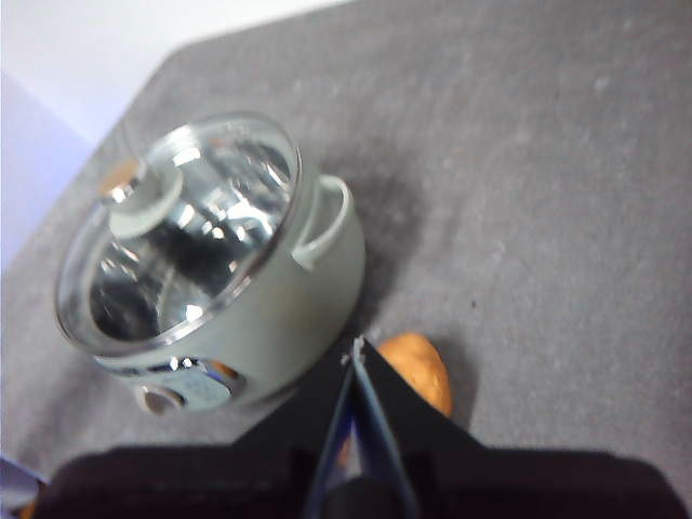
Q: The oval orange-brown potato is the target. How far do I shift sideways and vertically to align?
A) 0.039 meters left, 0.113 meters up
B) 0.039 meters right, 0.113 meters up
C) 0.039 meters right, 0.113 meters down
D) 0.039 meters left, 0.113 meters down
A: C
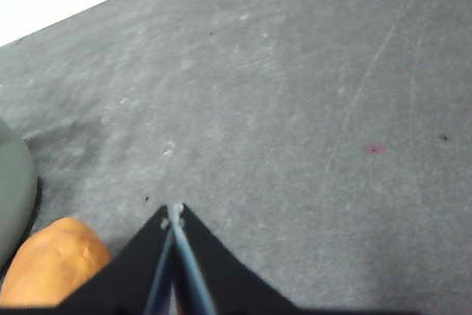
Q: The oval orange-brown potato located at (63, 255) is the target. How far do I shift sideways and vertically to align?
A) 0.061 meters right, 0.087 meters down
B) 0.061 meters right, 0.087 meters up
C) 0.061 meters left, 0.087 meters down
D) 0.061 meters left, 0.087 meters up
A: C
